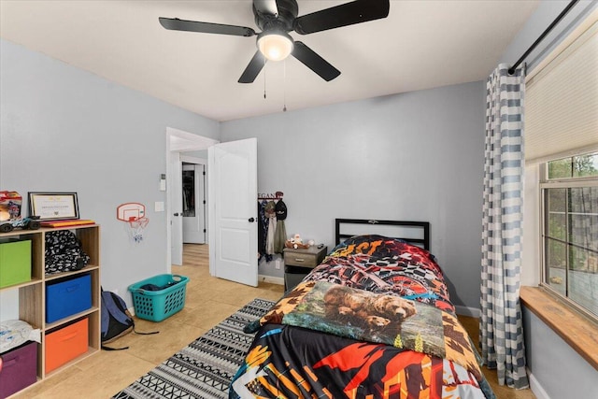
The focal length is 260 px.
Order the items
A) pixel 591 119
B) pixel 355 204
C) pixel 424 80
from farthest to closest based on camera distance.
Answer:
pixel 355 204 → pixel 424 80 → pixel 591 119

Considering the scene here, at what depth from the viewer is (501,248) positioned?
1.85m

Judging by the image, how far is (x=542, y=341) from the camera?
163 centimetres

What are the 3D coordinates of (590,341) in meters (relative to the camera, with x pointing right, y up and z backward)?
(1.42, -0.69, -1.26)

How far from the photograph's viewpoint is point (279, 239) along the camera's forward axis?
3.74m

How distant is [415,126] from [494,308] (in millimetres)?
2007

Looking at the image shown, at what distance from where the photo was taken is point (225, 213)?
155 inches

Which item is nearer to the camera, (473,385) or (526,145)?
(473,385)

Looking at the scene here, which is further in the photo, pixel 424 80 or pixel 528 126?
pixel 424 80

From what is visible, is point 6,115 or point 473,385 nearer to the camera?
point 473,385

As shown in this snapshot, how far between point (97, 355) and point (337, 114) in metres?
3.51

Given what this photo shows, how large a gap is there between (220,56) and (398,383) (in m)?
2.56

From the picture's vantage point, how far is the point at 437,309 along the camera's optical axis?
147 centimetres

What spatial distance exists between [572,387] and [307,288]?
1485 mm

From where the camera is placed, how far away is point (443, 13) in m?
1.70

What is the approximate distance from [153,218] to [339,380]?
282cm

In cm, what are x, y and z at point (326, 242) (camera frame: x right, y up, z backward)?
(38, -59, -351)

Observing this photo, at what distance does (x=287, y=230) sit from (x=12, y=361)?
9.06 ft

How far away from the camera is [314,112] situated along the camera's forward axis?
3541 millimetres

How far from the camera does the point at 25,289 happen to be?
2.01 m

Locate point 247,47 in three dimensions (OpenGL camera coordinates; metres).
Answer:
(-0.42, 1.23, -2.08)

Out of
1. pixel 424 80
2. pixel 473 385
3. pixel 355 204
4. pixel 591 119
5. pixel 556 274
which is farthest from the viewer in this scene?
pixel 355 204

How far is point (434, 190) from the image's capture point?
2.95 m
